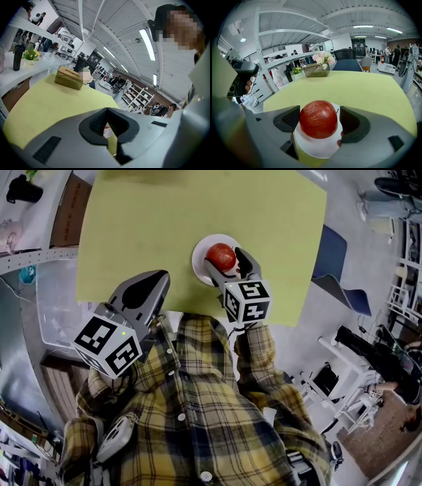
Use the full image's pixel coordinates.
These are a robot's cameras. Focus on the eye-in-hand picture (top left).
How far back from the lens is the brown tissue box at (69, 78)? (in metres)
The camera is 0.295 m from the brown tissue box at (69, 78).
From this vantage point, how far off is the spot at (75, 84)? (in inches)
The spot at (75, 84) sits about 13.5 in away.
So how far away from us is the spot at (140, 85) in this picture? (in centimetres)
About 410.1 cm.
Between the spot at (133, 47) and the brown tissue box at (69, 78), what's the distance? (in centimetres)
That's roughly 309.1 cm.
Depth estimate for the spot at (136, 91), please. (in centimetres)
Depth: 400.6 cm.
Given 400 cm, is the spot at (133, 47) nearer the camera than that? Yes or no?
yes
